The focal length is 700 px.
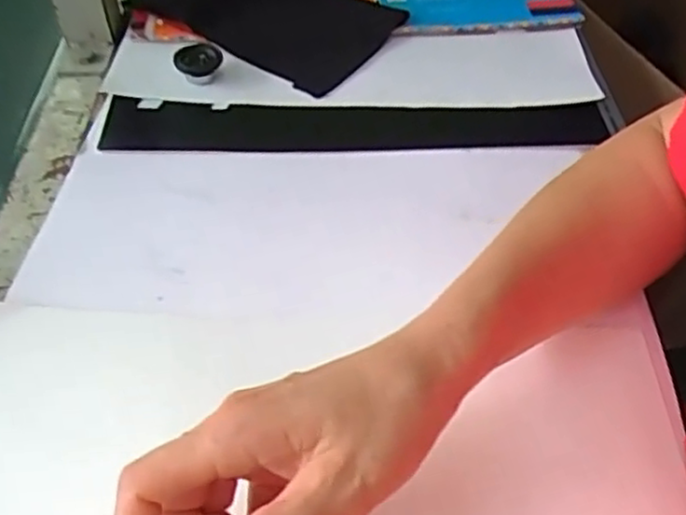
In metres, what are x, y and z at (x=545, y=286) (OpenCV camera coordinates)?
(0.095, 0.014, 0.329)

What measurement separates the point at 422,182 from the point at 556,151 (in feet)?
0.307

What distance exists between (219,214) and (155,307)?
8.1 centimetres

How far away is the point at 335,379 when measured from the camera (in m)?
0.264

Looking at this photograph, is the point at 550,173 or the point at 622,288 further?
the point at 550,173

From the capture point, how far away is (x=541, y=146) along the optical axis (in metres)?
0.480

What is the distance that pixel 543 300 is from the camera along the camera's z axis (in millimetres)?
330

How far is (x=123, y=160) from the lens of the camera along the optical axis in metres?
0.468

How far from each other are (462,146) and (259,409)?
0.287 meters

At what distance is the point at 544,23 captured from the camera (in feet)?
1.879

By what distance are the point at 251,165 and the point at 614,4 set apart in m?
0.964

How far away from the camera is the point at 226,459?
0.798ft

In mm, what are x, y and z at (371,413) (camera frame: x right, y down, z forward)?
(10, 56, 249)

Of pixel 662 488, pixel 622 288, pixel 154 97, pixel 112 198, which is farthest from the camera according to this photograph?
pixel 154 97

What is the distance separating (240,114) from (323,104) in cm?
6.3

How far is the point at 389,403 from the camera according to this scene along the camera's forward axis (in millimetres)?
253

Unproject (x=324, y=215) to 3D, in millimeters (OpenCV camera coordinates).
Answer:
(-12, -28, 474)

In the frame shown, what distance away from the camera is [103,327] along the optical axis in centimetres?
38.1

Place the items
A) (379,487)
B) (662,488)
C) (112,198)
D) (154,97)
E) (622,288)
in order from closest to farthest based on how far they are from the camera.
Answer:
1. (379,487)
2. (662,488)
3. (622,288)
4. (112,198)
5. (154,97)

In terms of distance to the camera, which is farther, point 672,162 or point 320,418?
point 672,162

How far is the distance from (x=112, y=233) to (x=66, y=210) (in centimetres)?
4.0

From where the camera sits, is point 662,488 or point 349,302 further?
point 349,302

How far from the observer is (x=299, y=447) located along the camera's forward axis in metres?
0.244
